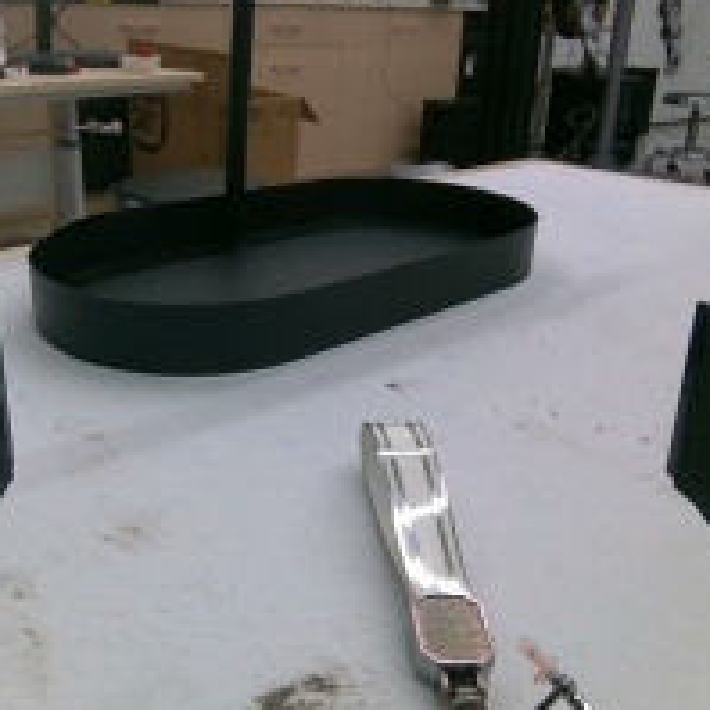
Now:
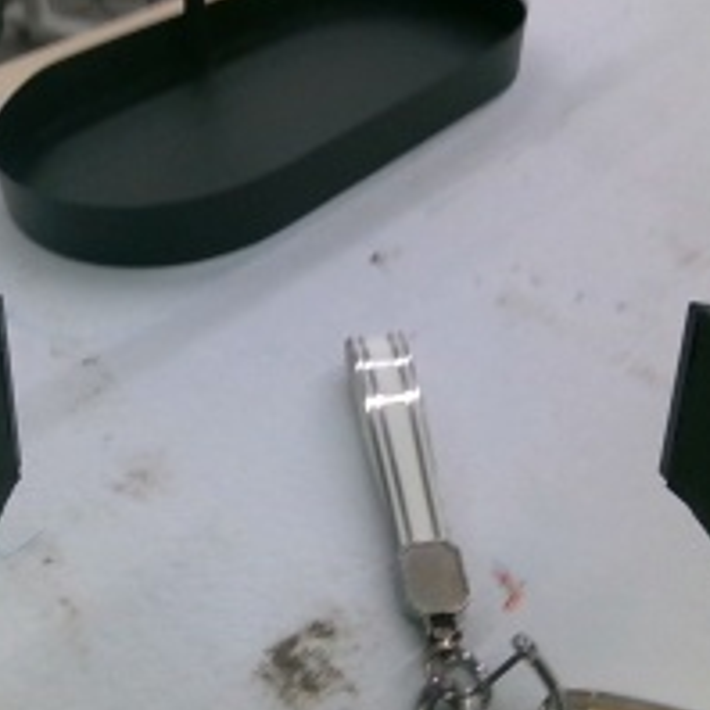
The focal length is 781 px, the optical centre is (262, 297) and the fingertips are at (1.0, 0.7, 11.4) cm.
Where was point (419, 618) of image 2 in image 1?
[435, 678]
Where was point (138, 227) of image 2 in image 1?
[161, 329]
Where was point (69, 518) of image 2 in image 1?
[49, 559]
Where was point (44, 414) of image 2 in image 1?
[40, 474]
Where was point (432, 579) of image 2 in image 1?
[448, 628]
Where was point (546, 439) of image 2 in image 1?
[572, 535]
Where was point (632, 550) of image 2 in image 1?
[674, 637]
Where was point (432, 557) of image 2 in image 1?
[448, 607]
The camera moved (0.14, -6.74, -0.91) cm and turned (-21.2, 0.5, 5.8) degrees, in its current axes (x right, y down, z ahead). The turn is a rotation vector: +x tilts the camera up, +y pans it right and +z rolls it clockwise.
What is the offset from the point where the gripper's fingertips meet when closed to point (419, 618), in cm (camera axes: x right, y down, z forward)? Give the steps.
Same point in image 1: (435, 678)
Lens distortion: small
Corrected for the turn = (435, 678) rotated by (21.2, -0.5, -5.8) degrees = (432, 346)
Parallax in y = 346 - 618 = -272 px
Pixels from centre = 346 - 297 = 49 px
Depth = (focal length * move down - pixels from centre * move ahead) / parallax = (781 * (-6.74) - 49 * (-0.91)) / (-272) = (-5263.94 - (-44.59)) / (-272) = -5219.35 / (-272) = 19.2 cm
Right of the camera = (x - centre x) * depth / focal length = (419 - 262) * 19.2 / 781 = 3.9 cm
Down from the camera = (y - centre y) * depth / focal length = (618 - 297) * 19.2 / 781 = 7.9 cm
From the fingertips = (right, down, depth) - fingertips = (3.9, 7.9, 19.2) - (1.0, 0.7, 11.4) = (2.9, 7.2, 7.8) cm
Would closing now pinch that exact spot? no
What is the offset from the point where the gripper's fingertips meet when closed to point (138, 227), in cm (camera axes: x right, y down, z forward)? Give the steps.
Same point in image 1: (161, 329)
Lens distortion: small
Corrected for the turn = (161, 329) rotated by (21.2, -0.5, -5.8) degrees = (137, 42)
Parallax in y = 42 - 227 = -185 px
Pixels from centre = 42 - 297 = -255 px
Depth = (focal length * move down - pixels from centre * move ahead) / parallax = (781 * (-6.74) - (-255) * (-0.91)) / (-185) = (-5263.94 - 232.05) / (-185) = -5495.99 / (-185) = 29.7 cm
Right of the camera = (x - centre x) * depth / focal length = (138 - 262) * 29.7 / 781 = -4.7 cm
Down from the camera = (y - centre y) * depth / focal length = (227 - 297) * 29.7 / 781 = -2.7 cm
From the fingertips = (right, down, depth) - fingertips = (-4.7, -2.7, 29.7) - (1.0, 0.7, 11.4) = (-5.7, -3.4, 18.3) cm
Would closing now pinch that exact spot? no
